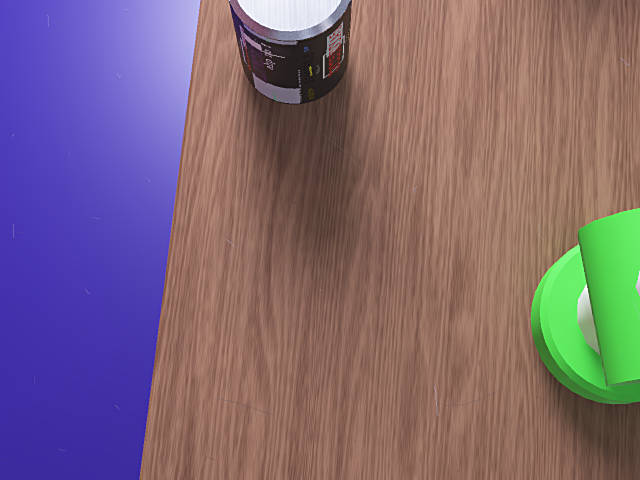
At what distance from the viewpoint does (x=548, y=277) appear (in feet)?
1.97

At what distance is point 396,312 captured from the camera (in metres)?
0.63

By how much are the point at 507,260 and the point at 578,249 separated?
5.1cm

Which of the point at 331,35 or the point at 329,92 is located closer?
the point at 331,35

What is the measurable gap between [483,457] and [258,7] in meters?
0.31

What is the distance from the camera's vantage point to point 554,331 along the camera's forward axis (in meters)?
0.59

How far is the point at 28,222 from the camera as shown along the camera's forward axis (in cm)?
129.1

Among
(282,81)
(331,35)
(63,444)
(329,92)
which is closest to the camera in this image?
(331,35)

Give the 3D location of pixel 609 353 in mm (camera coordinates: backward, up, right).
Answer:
(-509, -60, 153)

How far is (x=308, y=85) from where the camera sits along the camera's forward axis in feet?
2.05

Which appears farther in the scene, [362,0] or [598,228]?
[362,0]

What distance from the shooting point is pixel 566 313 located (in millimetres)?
591

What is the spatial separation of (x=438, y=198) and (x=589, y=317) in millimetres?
134

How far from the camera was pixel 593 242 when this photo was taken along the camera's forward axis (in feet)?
1.70

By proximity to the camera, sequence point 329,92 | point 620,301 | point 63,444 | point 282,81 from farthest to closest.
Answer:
point 63,444
point 329,92
point 282,81
point 620,301

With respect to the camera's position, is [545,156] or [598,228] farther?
[545,156]

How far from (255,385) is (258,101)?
193mm

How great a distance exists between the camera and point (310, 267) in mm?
633

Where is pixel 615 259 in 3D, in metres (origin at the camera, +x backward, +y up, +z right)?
(-0.504, -0.010, 0.154)

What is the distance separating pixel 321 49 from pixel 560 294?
209 mm

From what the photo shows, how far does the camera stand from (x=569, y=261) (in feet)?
1.96

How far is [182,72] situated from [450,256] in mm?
794

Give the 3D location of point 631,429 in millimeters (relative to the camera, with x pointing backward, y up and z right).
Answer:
(-609, -120, 197)
